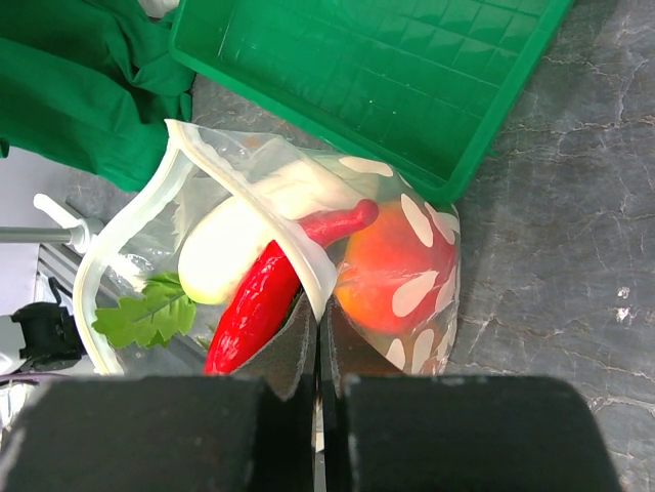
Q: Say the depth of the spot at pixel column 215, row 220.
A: Roughly 7.8 inches.
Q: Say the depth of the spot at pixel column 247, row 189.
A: Roughly 5.8 inches.
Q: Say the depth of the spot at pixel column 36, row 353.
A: Roughly 19.7 inches.
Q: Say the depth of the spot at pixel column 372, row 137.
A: Roughly 14.7 inches.
